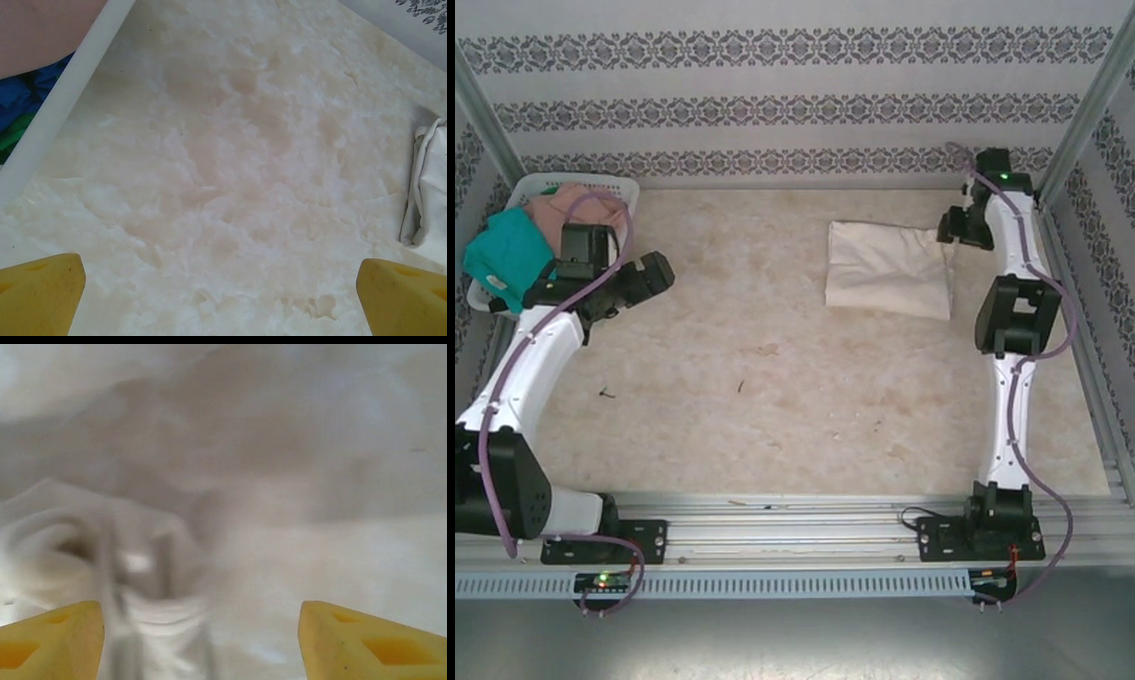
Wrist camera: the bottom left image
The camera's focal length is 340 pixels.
In the direction the gripper is pointing, how far off is the cloth at x=200, y=612, in metres? No need to be exact. Leave out the unit.
0.03

